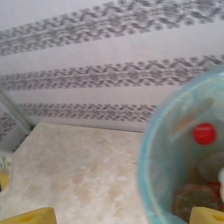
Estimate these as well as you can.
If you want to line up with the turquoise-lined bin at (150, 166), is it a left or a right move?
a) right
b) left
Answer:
a
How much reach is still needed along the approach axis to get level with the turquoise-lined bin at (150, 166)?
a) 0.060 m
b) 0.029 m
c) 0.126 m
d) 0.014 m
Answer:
c
